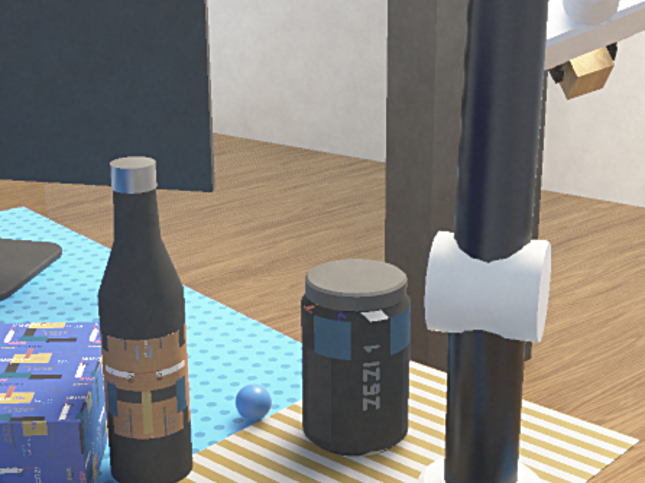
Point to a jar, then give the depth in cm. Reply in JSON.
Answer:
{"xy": [355, 356], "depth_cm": 84.6}

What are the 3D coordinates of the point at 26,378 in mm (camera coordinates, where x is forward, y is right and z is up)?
(855, -214, -99)

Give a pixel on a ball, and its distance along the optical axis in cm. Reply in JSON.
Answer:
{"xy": [253, 402], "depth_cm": 91.8}

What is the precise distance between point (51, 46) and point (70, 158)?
0.111m

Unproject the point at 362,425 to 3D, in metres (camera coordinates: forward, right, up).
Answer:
(0.865, 0.029, -0.135)

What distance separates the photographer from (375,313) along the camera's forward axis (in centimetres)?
84.2

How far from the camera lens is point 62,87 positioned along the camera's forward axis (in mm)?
1163

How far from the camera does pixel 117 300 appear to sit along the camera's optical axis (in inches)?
31.29

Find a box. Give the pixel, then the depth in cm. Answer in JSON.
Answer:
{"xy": [28, 421], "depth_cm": 79.2}

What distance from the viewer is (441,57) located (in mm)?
2298

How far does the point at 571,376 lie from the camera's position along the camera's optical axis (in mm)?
2650

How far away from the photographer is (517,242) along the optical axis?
708 millimetres

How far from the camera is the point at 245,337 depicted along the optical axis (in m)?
1.091

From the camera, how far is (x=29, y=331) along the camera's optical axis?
935 millimetres

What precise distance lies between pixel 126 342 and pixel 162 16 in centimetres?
42.1
